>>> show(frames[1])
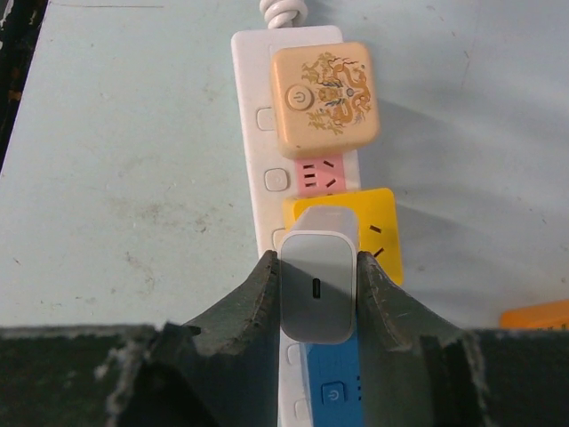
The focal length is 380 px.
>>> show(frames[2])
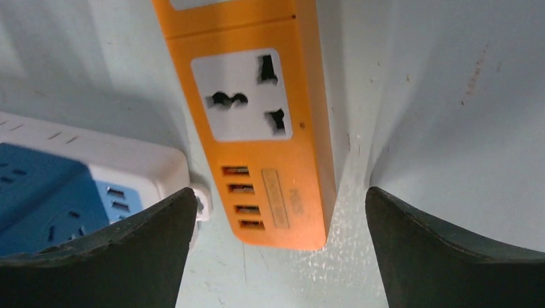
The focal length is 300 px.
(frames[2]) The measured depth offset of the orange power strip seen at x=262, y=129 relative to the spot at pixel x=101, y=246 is 3 cm.
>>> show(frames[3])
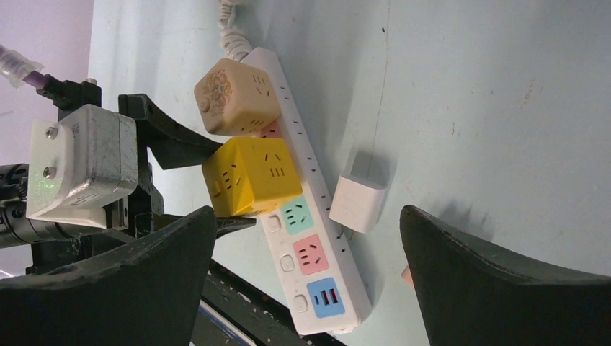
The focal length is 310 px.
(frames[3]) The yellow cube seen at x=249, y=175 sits 25 cm from the camera.
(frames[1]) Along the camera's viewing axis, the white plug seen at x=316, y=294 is 13 cm out.
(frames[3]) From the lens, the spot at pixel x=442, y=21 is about 26 cm away.
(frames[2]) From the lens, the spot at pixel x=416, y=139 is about 13 cm away.
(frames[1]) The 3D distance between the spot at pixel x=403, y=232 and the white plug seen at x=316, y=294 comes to 19 cm.
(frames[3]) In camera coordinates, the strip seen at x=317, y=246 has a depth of 30 cm.
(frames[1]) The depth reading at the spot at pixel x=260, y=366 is 8 cm.
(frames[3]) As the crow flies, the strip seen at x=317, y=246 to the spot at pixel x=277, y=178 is 8 cm.
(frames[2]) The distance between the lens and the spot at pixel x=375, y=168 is 14 cm.
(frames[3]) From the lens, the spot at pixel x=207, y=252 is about 14 cm away.
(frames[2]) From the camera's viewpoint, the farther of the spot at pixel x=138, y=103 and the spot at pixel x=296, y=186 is the spot at pixel x=138, y=103.
